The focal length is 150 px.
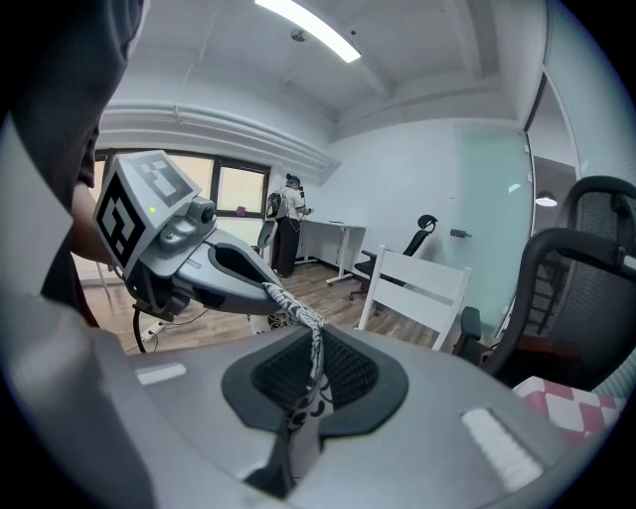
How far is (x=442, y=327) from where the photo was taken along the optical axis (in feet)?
1.350

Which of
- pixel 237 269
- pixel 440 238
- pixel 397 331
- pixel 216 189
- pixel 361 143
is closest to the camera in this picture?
pixel 237 269

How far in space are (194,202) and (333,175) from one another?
2.987 m

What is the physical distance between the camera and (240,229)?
238.3 centimetres

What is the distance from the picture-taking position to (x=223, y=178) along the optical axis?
2.001 meters

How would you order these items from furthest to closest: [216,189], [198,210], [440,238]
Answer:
[216,189], [440,238], [198,210]

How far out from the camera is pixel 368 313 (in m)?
0.664

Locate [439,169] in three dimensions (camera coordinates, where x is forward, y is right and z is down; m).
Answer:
(1.401, 1.429, -0.990)

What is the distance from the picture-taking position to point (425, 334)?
1.195 metres

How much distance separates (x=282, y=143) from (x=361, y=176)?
133.1 centimetres

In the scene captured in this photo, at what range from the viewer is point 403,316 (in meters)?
1.507

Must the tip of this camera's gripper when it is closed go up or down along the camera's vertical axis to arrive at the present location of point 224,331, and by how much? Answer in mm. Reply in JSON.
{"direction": "down", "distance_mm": 599}

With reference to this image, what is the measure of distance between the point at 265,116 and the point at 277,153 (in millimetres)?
638

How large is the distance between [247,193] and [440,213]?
288.3 cm

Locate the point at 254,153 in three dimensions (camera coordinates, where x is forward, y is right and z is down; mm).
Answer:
(1967, -1039, -1513)

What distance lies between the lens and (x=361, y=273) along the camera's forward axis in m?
2.396

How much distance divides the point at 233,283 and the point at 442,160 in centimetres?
227.3

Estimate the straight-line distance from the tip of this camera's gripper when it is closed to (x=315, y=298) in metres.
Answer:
1.736

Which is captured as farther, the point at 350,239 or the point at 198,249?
the point at 350,239

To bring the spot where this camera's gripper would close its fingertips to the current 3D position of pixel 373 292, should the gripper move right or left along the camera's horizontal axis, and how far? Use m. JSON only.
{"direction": "right", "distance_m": 0.239}

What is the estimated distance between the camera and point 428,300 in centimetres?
46.3

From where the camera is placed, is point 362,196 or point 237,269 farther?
point 362,196

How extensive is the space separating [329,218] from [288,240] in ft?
3.432

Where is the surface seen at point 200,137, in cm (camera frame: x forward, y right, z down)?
(131.6, -155.8, -145.4)

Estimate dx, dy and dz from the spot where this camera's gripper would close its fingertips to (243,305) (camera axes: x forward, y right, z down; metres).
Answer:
(0.017, -0.064, -0.003)

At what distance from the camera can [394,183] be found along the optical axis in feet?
6.162

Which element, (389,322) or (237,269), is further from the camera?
(389,322)
